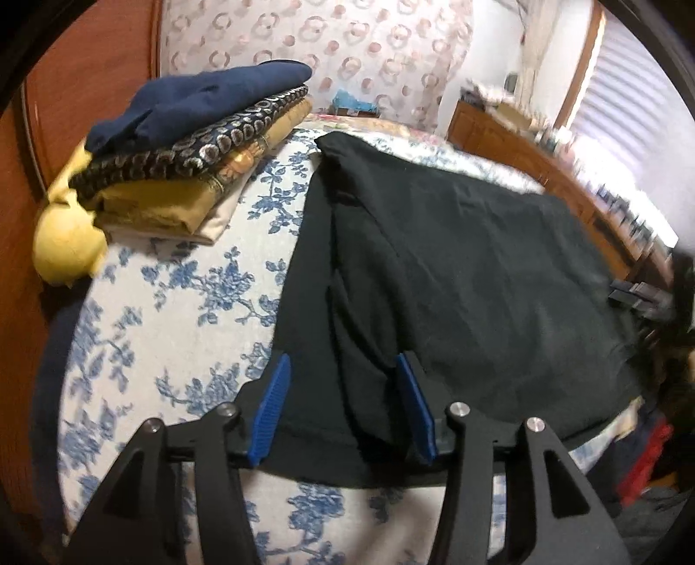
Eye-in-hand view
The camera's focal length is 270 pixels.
- Give me the direct distance from point [539, 245] to point [213, 282]. (Unit: centimetres)
- 31.8 cm
- What is the depth value of point [170, 108], in centimetres?
- 12.3 cm
- What's the as-the-crow-flies distance from point [170, 108] to point [162, 295], in centimetres?
- 13.1 cm
- What's the depth to point [284, 142], in centimetres?
- 29.8 cm
